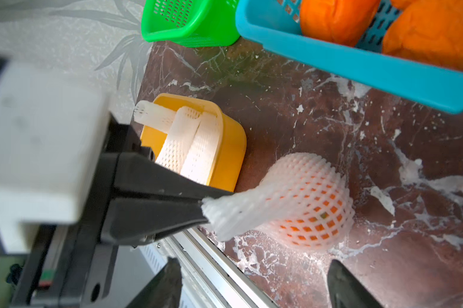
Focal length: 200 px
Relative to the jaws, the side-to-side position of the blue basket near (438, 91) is 8.7 centimeters to the right.
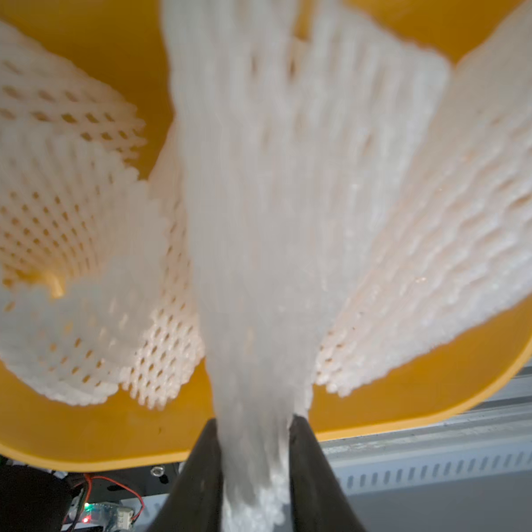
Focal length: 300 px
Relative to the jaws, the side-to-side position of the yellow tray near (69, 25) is 5.2 centimeters to the left.
